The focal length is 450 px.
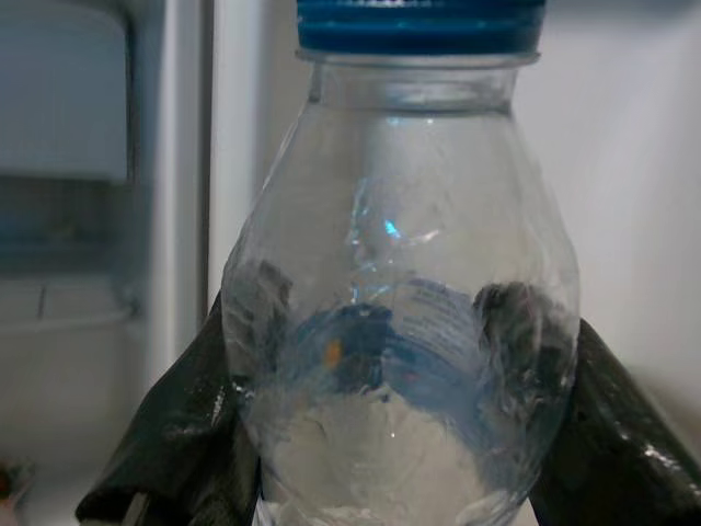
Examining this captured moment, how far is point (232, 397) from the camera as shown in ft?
0.208

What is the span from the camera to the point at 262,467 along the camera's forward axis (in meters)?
0.069

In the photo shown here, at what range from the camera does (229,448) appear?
2.44 inches

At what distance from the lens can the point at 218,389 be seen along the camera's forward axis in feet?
0.207

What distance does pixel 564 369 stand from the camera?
67 mm

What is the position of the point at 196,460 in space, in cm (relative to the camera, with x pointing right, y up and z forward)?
(-2.0, -2.6, 5.6)

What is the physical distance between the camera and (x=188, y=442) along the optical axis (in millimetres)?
57

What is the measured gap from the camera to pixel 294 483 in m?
0.068

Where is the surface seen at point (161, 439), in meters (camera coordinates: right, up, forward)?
(-0.024, -0.023, 0.057)

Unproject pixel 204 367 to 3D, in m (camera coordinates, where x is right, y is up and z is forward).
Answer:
(-0.022, -0.016, 0.065)

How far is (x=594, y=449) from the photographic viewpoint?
0.062 meters

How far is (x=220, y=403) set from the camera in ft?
0.203
